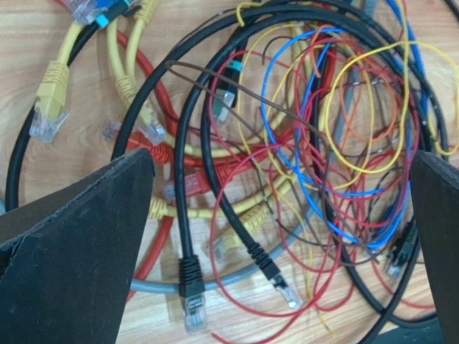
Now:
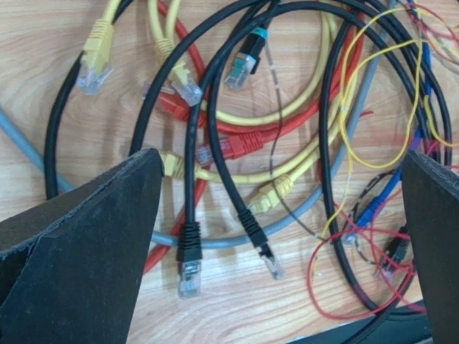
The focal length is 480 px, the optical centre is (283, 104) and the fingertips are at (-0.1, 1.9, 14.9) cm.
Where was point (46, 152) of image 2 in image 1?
[8, 197]
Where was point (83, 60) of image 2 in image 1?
[37, 107]
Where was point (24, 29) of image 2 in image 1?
out of view
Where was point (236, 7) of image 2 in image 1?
[203, 35]
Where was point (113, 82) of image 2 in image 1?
[73, 120]
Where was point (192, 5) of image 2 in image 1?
[155, 34]
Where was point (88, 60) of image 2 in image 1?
[41, 106]
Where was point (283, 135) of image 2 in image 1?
[262, 160]
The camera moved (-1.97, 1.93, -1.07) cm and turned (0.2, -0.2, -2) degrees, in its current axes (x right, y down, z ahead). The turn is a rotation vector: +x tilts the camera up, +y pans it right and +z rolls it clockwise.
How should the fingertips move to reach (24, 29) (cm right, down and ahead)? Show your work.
Match in image 1: out of view, so can't triangulate
Depth ≈ 27.1 cm
Right of the camera ≈ -14.8 cm
Down from the camera ≈ -4.3 cm
From the fingertips = (right, down, depth) − fingertips = (-14.8, -4.3, 27.1) − (-0.1, 1.9, 14.9) = (-14.7, -6.2, 12.2) cm
If I closed now, would that point be between the fingertips? no
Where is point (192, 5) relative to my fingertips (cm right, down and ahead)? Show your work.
Match in image 1: (155, 34)
Lens distortion: small
Without the rotation = (155, 34) rotated by (-0.2, 0.2, 2) degrees = (159, 31)
Shift in x = 159 − 192 = -33 px
Pixels from centre = 159 − 283 = -124 px
Depth = (focal length × move right − pixels from centre × move ahead) / shift = (480 × (-1.97) − (-124) × (-1.07)) / (-33) = (-945.6 − 132.68) / (-33) = -1078.28 / (-33) = 32.7 cm
Right of the camera = (x − centre x) × depth / focal length = (192 − 283) × 32.7 / 480 = -6.2 cm
Down from the camera = (y − centre y) × depth / focal length = (5 − 104) × 32.7 / 480 = -6.7 cm
From the fingertips = (right, down, depth) − fingertips = (-6.2, -6.7, 32.7) − (-0.1, 1.9, 14.9) = (-6.1, -8.6, 17.8) cm
If I closed now, would that point be between the fingertips? no
